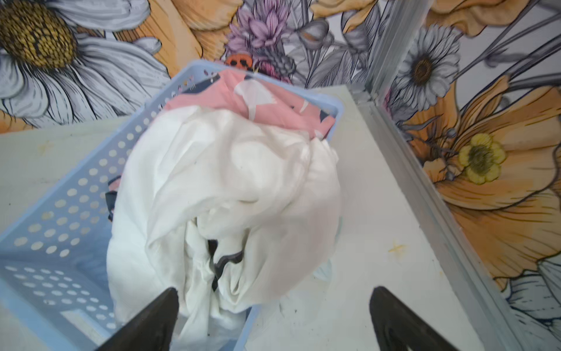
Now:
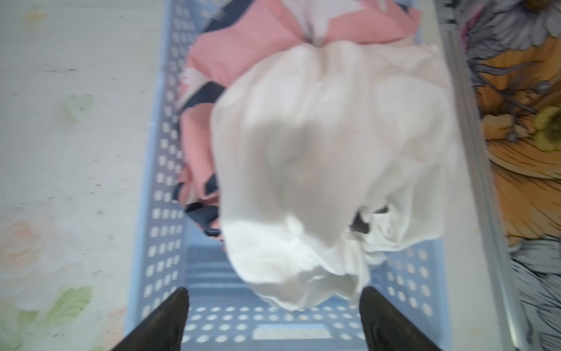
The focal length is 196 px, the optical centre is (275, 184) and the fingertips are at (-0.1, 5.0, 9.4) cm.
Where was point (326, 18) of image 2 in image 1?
[255, 104]
